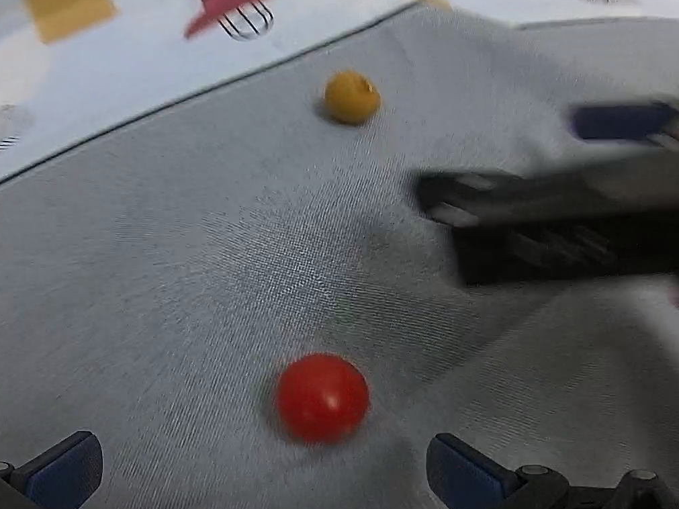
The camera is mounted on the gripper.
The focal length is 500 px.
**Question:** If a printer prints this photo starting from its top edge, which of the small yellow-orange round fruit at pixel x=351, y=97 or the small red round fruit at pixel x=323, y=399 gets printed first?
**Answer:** the small yellow-orange round fruit

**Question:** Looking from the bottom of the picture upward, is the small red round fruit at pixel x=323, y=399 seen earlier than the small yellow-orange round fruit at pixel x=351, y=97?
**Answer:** yes

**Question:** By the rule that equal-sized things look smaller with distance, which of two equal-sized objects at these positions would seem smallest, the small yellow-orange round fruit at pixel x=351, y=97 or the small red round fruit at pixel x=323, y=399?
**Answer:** the small yellow-orange round fruit

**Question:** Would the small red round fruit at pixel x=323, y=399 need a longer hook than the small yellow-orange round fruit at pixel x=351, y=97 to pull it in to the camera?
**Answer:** no

